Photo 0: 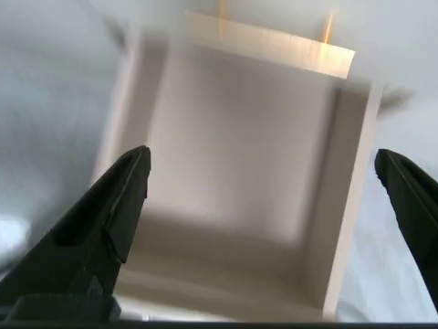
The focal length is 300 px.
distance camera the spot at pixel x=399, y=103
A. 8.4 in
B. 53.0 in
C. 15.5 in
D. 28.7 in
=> C
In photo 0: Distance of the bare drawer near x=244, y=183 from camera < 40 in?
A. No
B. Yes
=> B
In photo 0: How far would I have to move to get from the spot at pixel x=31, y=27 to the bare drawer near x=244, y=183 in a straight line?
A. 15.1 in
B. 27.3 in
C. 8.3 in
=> A
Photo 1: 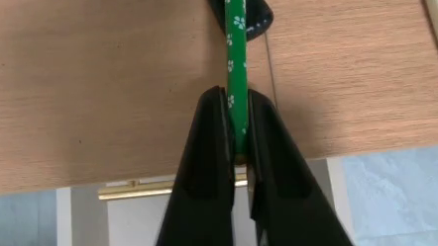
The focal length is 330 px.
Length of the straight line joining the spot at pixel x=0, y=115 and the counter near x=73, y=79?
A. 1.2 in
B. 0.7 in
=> A
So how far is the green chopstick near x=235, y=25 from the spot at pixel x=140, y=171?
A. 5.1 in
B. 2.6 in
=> B
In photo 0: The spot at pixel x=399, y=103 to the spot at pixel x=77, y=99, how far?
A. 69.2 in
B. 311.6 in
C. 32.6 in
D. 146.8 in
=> C
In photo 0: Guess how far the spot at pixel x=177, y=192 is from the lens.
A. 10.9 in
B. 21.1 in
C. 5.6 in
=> B
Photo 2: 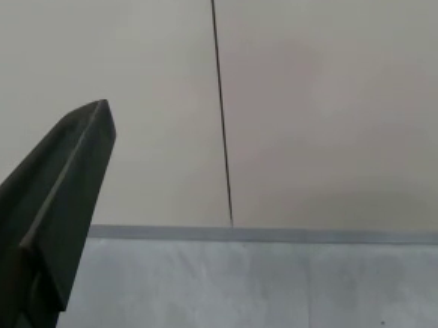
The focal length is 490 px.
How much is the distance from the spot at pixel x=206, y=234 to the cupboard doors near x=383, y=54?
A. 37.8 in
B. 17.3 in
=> B
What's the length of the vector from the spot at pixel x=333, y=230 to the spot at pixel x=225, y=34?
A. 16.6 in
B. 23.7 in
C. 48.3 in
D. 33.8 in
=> A
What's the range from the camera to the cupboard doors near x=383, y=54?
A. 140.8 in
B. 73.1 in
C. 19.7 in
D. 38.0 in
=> C
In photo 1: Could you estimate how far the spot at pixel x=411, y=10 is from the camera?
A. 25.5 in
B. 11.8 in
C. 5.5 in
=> C
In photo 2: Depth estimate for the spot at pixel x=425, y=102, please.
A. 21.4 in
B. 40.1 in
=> A
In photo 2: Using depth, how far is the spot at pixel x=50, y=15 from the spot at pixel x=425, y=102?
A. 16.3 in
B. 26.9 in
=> A
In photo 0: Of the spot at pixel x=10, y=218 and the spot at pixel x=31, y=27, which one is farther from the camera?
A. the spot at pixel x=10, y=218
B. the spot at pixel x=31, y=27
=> A
